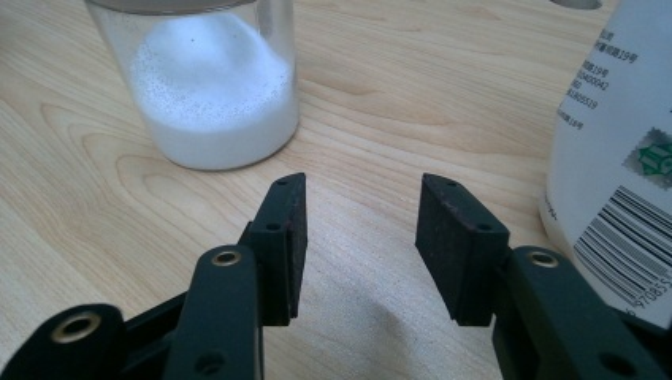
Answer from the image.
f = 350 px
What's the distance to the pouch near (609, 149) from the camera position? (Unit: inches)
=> approx. 4.1 inches
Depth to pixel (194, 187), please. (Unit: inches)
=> approx. 6.3 inches
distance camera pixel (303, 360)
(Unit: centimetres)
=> approx. 11.2 centimetres
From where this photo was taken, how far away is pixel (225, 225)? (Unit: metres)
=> approx. 0.146 metres
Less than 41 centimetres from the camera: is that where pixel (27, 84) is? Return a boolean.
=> true
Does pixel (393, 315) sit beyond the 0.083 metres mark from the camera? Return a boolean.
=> true
